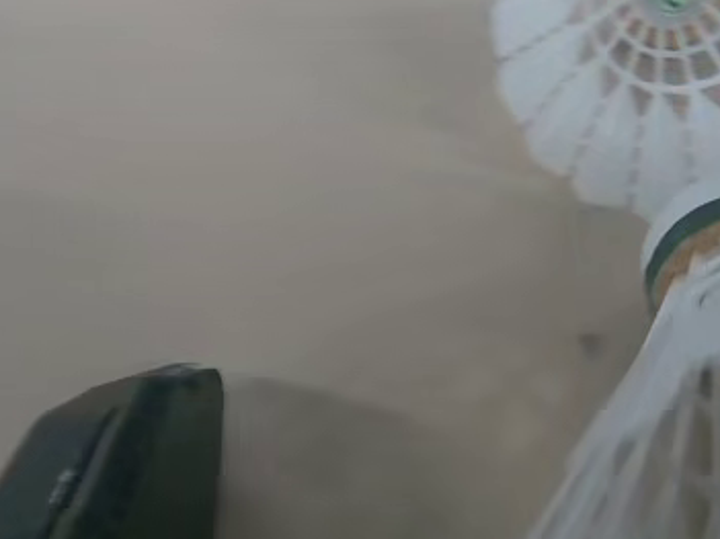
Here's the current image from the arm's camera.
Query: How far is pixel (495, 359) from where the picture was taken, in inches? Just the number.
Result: 4.6
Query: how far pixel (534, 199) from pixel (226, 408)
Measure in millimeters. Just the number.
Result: 71
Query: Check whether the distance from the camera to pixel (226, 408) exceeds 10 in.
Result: No.
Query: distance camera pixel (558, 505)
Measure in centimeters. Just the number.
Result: 10.1
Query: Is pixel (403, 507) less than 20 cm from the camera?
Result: Yes.
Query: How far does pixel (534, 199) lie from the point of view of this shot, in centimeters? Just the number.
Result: 14.6
